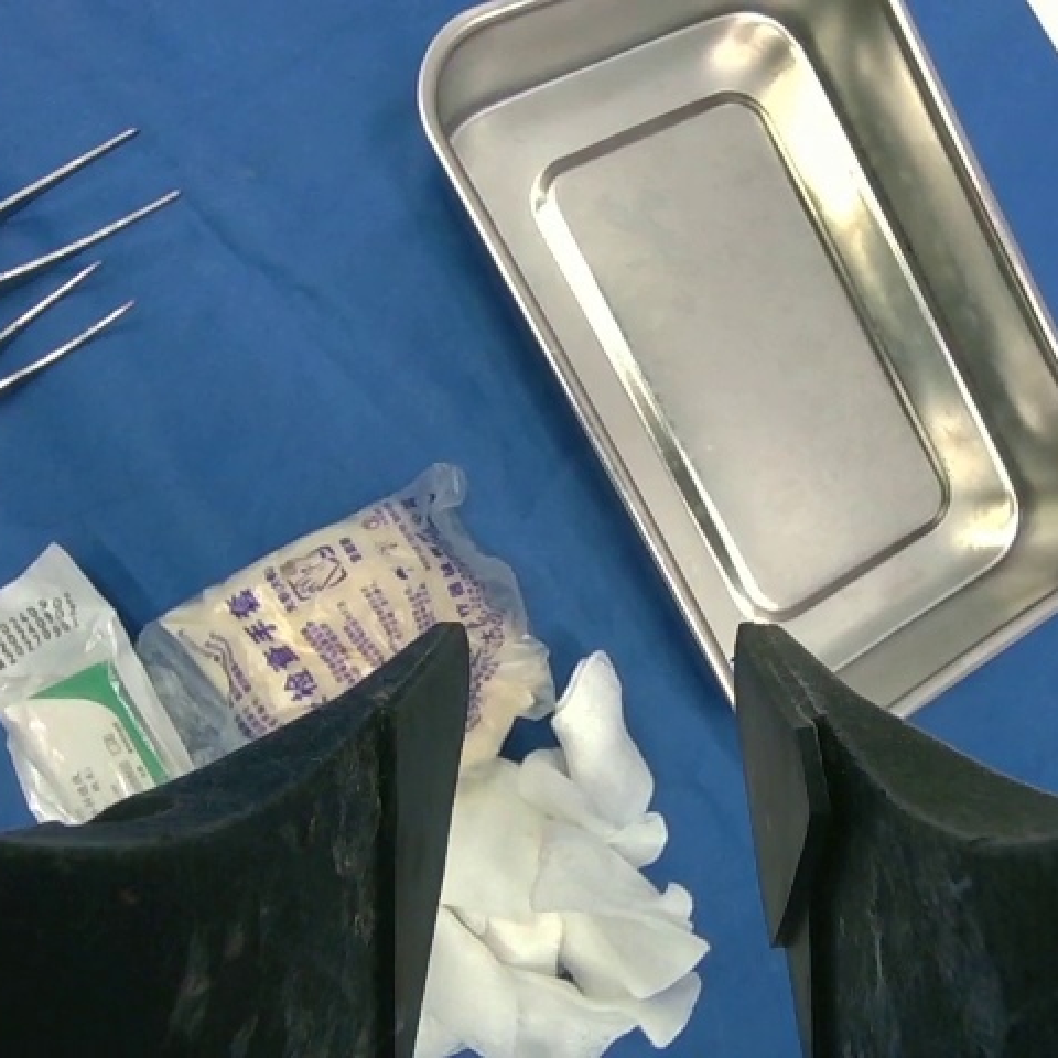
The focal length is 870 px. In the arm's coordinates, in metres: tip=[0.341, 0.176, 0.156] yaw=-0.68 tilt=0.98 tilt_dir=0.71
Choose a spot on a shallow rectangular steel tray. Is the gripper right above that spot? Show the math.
Shallow rectangular steel tray: pixel (728, 199)
Spot straight below the gripper: (518, 623)
Gap right in the image ≈ 0.076 m
Gap up in the image ≈ 0.146 m
Image right, in the arm's axes = (cos(yaw), sin(yaw)) = (cos(-0.68), sin(-0.68)) = (0.778, -0.629)
Image up, in the arm's axes = (-sin(yaw), cos(yaw)) = (0.629, 0.778)
Move = gap right × image right + gap up × image up = 0.076 × (0.778, -0.629) + 0.146 × (0.629, 0.778) = (0.151, 0.066) m
Goal = tip + move = (0.341, 0.176) + (0.151, 0.066) = (0.492, 0.242) m
Distance to move = √(0.151² + 0.066²) = 0.165 m
Lined up (within 0.02 m)? 0.165 ≥ 0.02, so no
